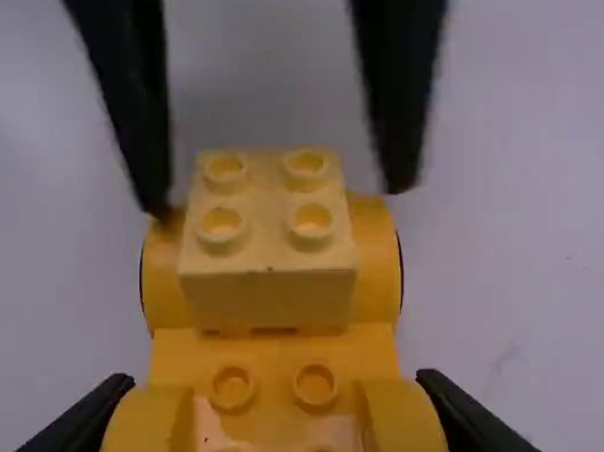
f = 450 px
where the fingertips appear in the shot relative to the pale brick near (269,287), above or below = below
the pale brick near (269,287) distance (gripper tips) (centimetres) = 2.9
